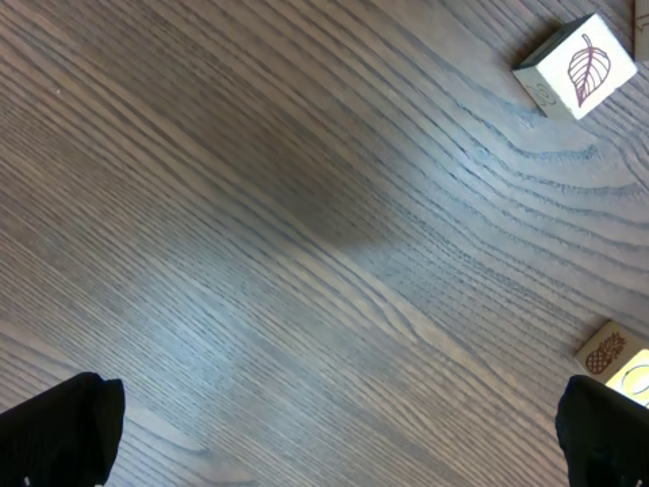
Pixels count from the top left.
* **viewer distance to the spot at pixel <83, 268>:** 0.25 metres
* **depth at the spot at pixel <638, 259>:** 0.23 metres
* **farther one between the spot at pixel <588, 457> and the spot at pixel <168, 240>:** The spot at pixel <168, 240>
